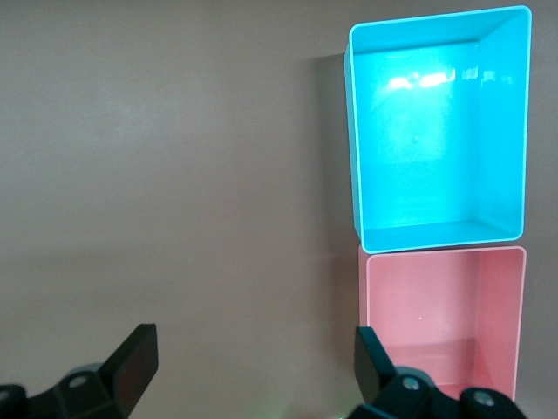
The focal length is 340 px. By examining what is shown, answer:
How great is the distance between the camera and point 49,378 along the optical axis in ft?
2.174

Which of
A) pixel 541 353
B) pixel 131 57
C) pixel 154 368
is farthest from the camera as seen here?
pixel 541 353

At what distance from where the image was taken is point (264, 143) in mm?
574

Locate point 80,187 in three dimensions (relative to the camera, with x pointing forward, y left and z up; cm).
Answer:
(59.1, 35.4, 4.2)

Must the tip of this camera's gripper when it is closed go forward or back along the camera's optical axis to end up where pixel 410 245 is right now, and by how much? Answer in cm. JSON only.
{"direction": "forward", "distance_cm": 34.4}

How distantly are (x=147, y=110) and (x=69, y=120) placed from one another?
13.8 cm

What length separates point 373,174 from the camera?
58.4cm

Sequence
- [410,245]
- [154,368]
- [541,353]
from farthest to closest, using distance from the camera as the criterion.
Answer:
[541,353] → [410,245] → [154,368]

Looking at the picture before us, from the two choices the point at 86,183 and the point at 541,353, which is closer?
the point at 86,183

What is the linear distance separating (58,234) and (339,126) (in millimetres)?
536

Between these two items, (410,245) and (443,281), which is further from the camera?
(443,281)

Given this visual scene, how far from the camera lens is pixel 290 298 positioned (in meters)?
0.626

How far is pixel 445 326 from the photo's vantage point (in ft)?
2.075

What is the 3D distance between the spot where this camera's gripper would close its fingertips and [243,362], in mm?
545

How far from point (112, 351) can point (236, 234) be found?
1.122 ft

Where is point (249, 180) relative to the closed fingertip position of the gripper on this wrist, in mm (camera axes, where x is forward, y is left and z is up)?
(422, 44, 113)

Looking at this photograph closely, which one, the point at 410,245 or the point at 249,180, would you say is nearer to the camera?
the point at 410,245

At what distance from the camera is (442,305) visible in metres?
0.624

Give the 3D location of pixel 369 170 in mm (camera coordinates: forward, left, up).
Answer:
(583, -152, 69)

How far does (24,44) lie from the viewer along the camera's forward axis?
1.797ft

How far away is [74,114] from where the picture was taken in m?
0.568

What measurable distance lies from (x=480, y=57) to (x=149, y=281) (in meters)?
0.686

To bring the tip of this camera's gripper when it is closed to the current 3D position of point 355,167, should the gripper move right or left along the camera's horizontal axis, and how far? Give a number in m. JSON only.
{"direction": "right", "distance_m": 0.123}

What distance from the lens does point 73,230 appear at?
1.987 ft

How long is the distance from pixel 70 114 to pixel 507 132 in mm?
701

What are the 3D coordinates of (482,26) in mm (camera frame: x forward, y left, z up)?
(488, -294, 269)

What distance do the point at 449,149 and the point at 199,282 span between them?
0.500m
